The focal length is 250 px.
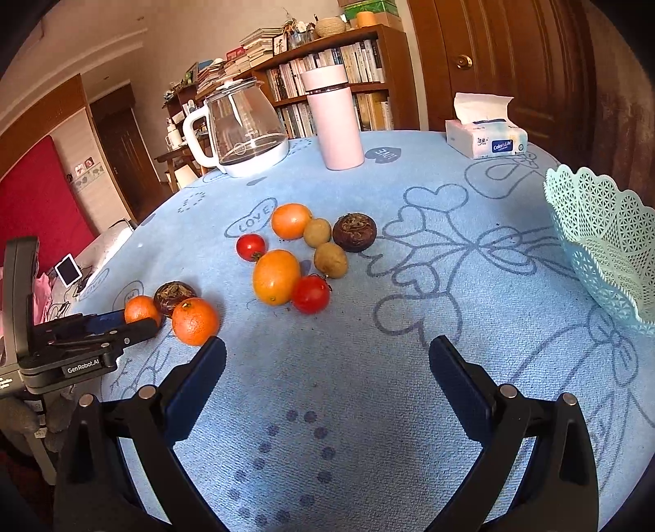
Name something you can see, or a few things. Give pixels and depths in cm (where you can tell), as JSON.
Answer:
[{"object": "mint lattice basket", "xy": [606, 246]}, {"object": "tissue pack", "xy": [485, 139], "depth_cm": 29.1}, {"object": "pink flask", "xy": [335, 119], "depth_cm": 31.2}, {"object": "glass kettle", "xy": [245, 131]}]

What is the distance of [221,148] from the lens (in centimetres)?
42.4

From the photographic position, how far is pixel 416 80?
2.813ft

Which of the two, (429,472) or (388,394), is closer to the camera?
(429,472)

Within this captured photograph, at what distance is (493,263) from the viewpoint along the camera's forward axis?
172 mm

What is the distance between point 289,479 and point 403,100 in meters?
1.175

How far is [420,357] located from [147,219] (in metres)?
0.512

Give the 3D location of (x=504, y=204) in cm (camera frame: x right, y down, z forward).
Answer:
(19.9, -7.1, 22.1)

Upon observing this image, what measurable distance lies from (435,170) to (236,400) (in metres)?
0.344

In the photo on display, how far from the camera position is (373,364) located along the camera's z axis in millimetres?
143

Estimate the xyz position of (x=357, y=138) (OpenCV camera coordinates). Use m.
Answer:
(0.050, -0.198, 0.345)

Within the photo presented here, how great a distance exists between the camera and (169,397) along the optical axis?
0.061 meters

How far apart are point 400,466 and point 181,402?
0.347 feet

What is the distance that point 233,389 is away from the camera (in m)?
0.147

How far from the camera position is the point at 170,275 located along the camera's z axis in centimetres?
26.1

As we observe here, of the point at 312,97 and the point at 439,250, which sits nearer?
the point at 439,250

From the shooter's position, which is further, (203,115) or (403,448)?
(203,115)

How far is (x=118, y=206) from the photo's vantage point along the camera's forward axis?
267.4cm
